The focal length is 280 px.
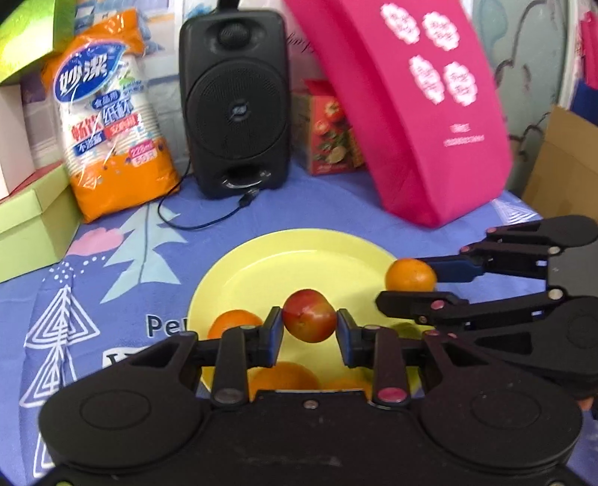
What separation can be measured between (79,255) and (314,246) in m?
0.267

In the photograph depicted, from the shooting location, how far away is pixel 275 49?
0.811 feet

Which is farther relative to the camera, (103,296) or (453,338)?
(103,296)

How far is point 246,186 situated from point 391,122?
18.4 cm

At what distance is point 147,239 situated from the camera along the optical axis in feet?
0.860

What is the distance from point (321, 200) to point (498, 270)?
224 mm

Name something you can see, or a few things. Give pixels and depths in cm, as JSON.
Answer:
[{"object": "black speaker", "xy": [234, 101], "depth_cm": 26.3}, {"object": "pink bag", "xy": [422, 112], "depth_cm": 27.8}, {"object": "blue-clothed bench", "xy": [112, 269], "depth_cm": 22.9}, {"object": "yellow plate", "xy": [239, 269], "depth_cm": 23.7}, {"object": "red-and-yellow fruit", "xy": [309, 316], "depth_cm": 13.5}]

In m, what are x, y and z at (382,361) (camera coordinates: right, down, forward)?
(0.022, 0.035, 0.078)

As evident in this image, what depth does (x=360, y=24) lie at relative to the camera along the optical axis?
0.237 m

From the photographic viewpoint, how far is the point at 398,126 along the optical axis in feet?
0.845

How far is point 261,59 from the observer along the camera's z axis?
24.8 centimetres

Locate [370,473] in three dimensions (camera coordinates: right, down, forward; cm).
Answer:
(1.1, 4.1, 3.7)

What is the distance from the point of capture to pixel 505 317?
97 mm

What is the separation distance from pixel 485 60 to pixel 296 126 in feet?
1.201

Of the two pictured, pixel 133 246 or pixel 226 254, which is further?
pixel 133 246

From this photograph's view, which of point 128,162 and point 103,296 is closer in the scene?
point 103,296

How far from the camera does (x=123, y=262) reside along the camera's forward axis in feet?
0.779

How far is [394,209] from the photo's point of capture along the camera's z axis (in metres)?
0.312
